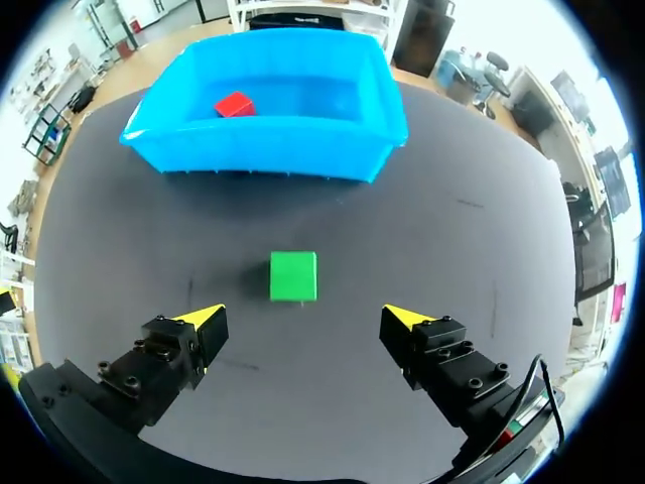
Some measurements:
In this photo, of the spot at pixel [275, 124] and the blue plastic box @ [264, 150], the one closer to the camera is the spot at pixel [275, 124].
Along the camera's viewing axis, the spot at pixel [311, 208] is 0.175m out.
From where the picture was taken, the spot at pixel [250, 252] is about 0.166m away.
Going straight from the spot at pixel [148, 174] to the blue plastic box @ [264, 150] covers 0.150m.
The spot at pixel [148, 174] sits 0.179m from the camera.
